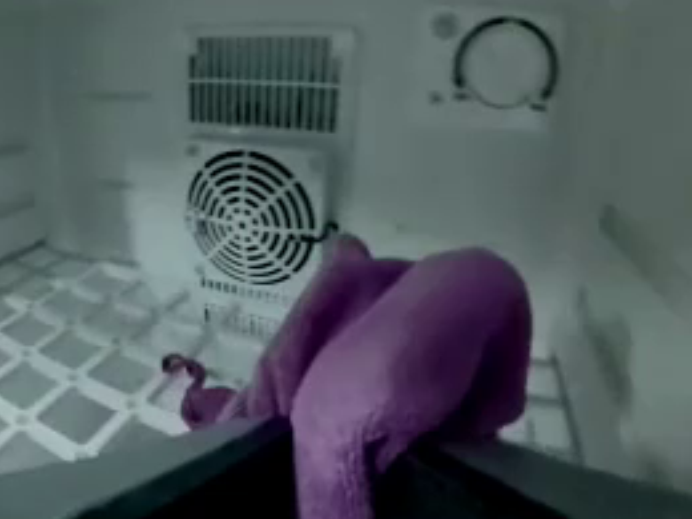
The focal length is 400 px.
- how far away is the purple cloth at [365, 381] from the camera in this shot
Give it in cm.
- 8.3 centimetres
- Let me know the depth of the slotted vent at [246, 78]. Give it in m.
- 0.187 metres
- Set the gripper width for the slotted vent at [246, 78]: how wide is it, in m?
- 0.045 metres
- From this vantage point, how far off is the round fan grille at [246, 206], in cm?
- 20.6 centimetres
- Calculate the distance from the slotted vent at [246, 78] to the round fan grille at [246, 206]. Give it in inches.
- 2.5 inches
